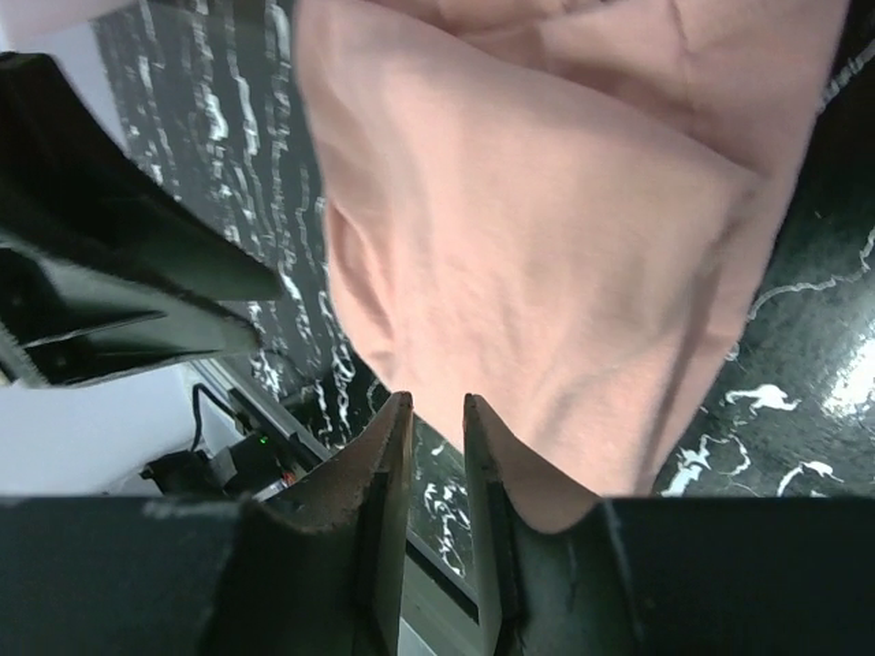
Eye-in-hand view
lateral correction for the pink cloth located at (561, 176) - right
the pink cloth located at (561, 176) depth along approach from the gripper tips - 5.7cm
